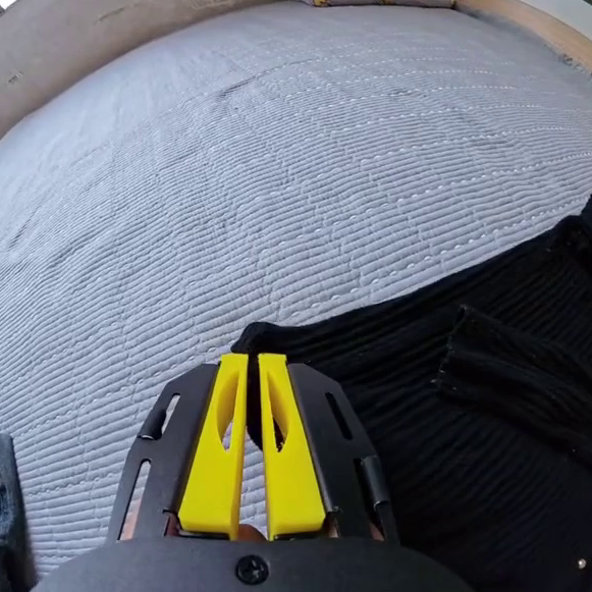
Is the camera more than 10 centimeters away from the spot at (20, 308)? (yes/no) yes
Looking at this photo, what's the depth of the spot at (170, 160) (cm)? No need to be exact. 33 centimeters
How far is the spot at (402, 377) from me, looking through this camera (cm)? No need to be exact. 18 centimeters
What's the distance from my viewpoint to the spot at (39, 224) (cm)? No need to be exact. 33 centimeters
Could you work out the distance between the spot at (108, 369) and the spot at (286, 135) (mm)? 314 millimeters
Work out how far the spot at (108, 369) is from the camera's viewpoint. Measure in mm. 201 millimeters
